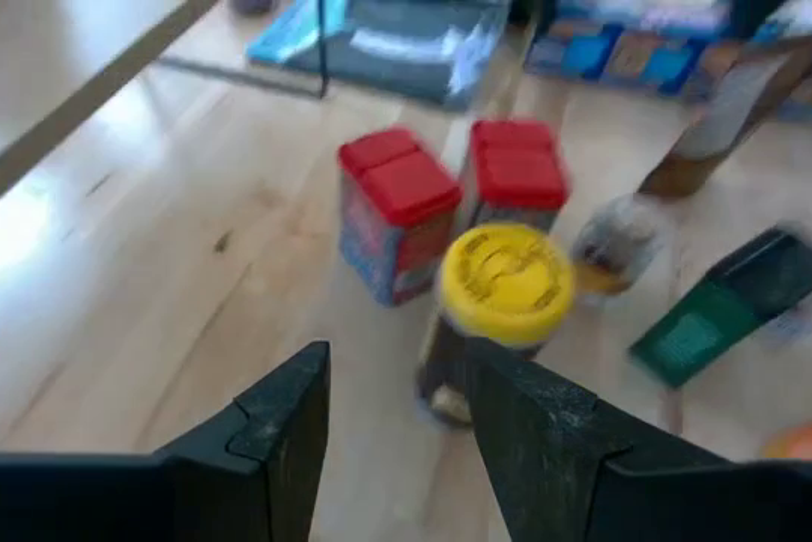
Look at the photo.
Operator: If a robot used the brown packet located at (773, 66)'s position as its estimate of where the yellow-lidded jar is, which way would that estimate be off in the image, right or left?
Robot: right
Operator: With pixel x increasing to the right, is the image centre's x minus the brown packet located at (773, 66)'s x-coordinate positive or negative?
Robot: negative
